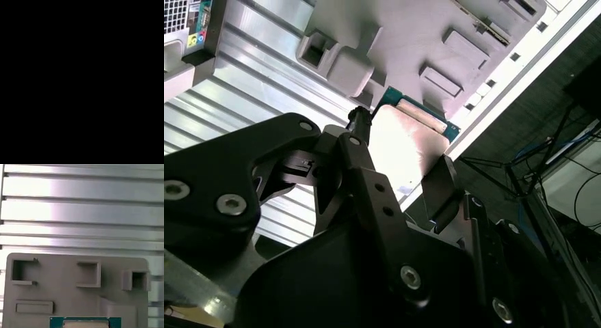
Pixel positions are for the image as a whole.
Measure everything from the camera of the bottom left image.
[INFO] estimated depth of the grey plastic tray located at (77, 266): 0.376 meters
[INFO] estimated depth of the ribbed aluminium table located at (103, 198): 0.400 meters
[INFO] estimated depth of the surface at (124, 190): 0.404 meters
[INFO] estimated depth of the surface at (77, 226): 0.393 meters
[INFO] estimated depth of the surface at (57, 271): 0.374 meters
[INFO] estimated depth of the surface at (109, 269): 0.379 meters
